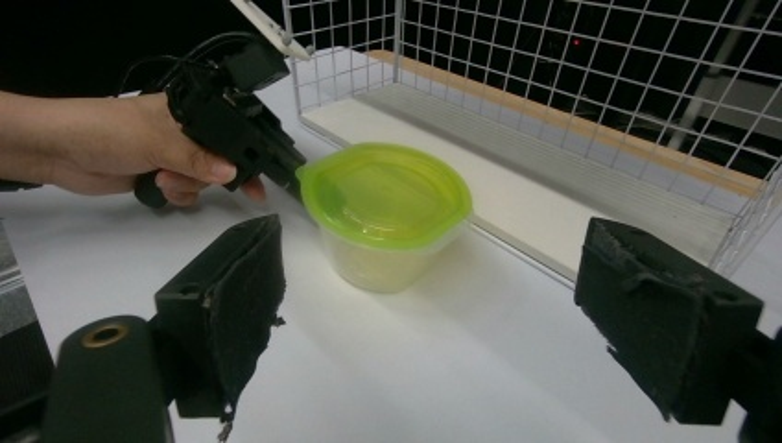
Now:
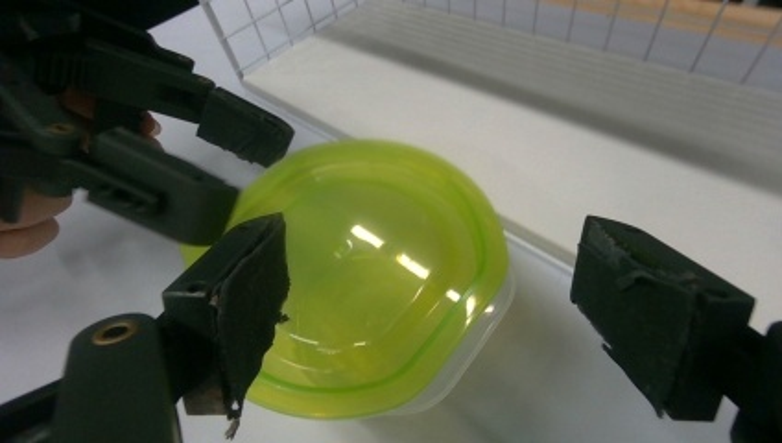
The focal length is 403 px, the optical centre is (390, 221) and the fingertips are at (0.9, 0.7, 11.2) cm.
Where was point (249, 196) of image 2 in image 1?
[316, 166]
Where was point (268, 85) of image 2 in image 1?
[317, 120]
